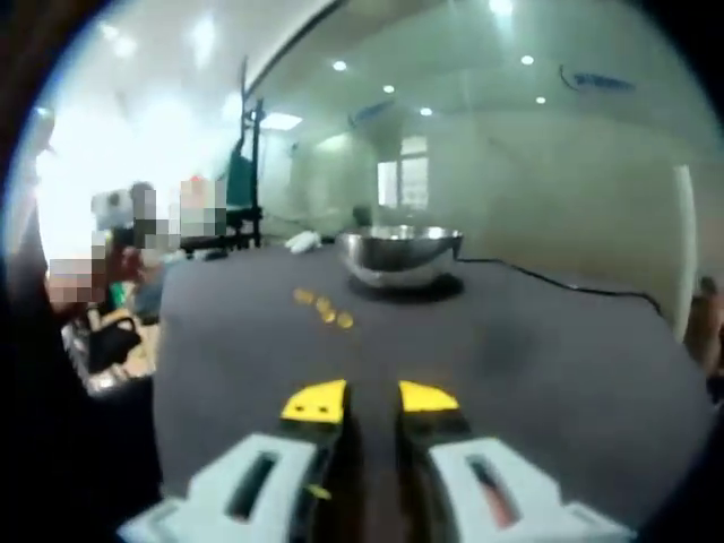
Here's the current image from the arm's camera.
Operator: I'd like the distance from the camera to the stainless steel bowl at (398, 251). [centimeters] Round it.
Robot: 28
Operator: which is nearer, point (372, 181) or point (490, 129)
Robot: point (490, 129)
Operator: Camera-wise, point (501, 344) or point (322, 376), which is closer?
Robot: point (322, 376)
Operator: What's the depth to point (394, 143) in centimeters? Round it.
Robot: 76
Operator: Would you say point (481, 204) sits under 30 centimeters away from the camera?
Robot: no
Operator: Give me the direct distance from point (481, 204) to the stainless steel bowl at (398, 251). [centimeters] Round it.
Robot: 46
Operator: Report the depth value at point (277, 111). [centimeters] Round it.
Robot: 132
